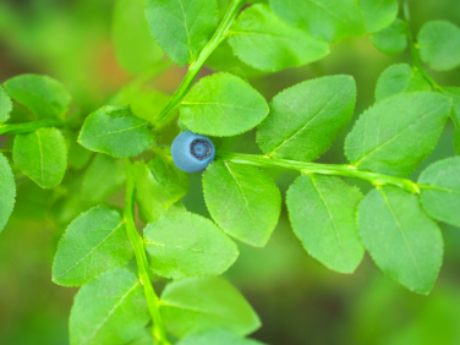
Before I go further, how long is the green stem at pixel column 319, row 169? Answer in centimetres. Just the number.
=> 3.7
How long is the dark green leaf at pixel column 401, row 237 physically? Answer in centimetres. Just the number.
=> 2.0
how long the green leaf at pixel column 398, row 132 is? Answer in centimetres. Just the number.
=> 2.0
Set the gripper width for the green leaf at pixel column 398, row 132: how wide is it? Answer in centimetres. Just the number.
=> 1.3
